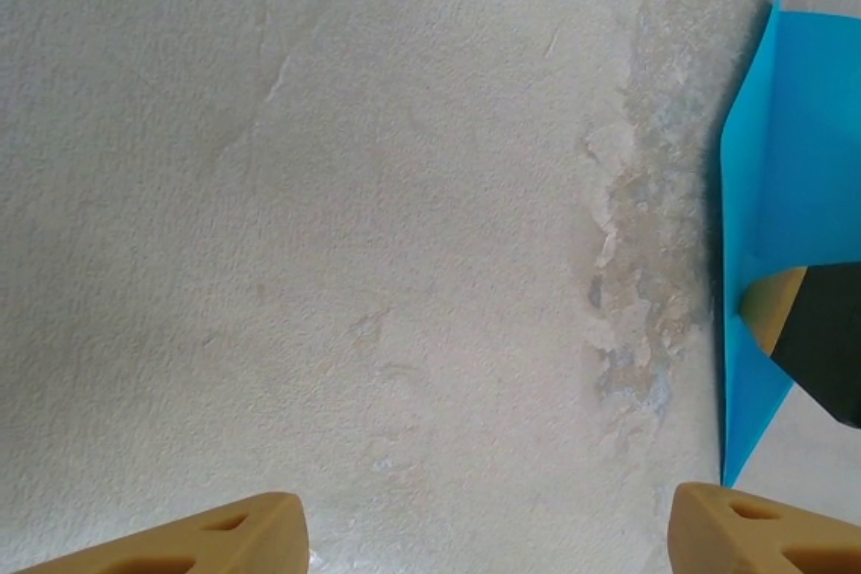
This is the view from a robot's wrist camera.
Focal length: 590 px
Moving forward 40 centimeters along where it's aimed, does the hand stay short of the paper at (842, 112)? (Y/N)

N

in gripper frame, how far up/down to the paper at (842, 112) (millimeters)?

up by 35 millimeters

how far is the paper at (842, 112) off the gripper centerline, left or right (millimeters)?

right by 148 millimeters

